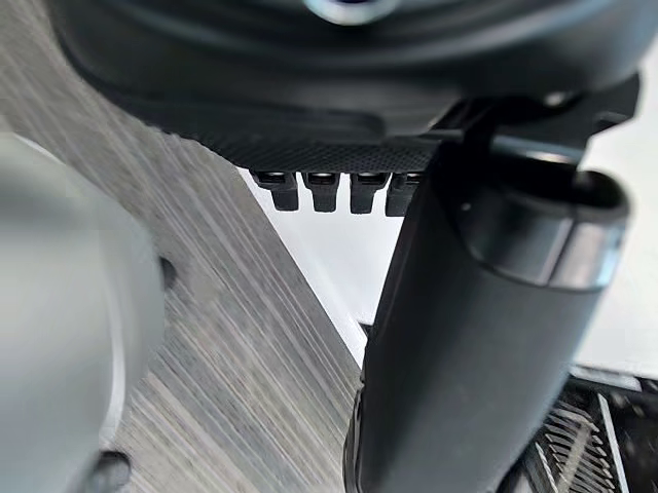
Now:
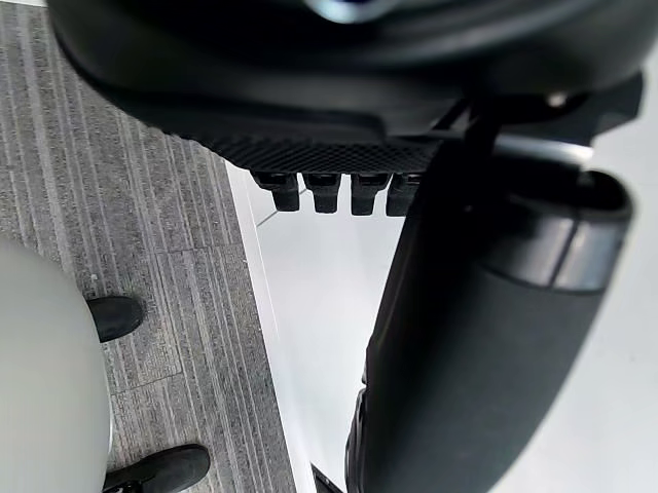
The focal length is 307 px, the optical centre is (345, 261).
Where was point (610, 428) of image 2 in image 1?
[624, 153]
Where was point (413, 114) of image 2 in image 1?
on the gripper
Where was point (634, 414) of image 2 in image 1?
[642, 132]
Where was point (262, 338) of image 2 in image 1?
[282, 240]
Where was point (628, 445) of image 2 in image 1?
[639, 159]
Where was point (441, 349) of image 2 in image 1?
on the gripper
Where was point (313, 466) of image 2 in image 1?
[362, 323]
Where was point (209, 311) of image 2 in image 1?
[227, 229]
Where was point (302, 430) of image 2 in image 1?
[346, 299]
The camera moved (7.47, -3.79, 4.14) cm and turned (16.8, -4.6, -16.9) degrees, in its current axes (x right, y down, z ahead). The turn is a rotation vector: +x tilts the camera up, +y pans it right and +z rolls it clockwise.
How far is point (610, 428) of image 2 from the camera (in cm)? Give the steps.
Same point in image 1: (624, 153)
Lens distortion: small
Without the rotation = (624, 153) rotated by (-16.8, 4.6, 16.9) degrees = (674, 334)
Disparity in y = 334 - 428 = -94 px
Pixels from centre = 334 - 261 = 73 px
Depth = (focal length * move down - pixels from centre * move ahead) / disparity = (307 * (-3.79) - 73 * 4.14) / (-94) = (-1163.53 - 302.22) / (-94) = -1465.75 / (-94) = 15.6 cm
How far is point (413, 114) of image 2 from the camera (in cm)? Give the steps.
Same point in image 1: it moves with the camera, so can't triangulate
Estimated depth ~ 4.9 cm
